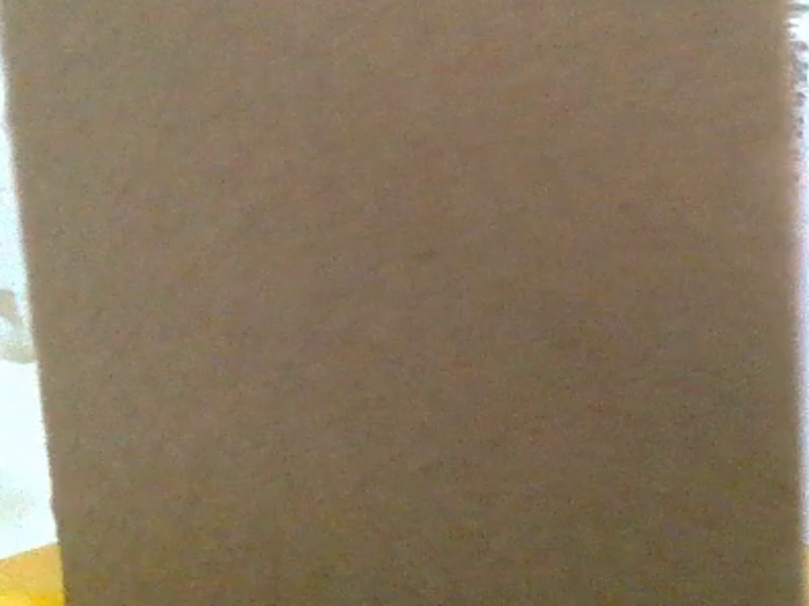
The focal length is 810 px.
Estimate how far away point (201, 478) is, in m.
0.051
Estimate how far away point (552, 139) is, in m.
0.044
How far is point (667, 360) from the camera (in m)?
0.045
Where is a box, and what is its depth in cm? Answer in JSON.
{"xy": [401, 276], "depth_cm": 4.7}
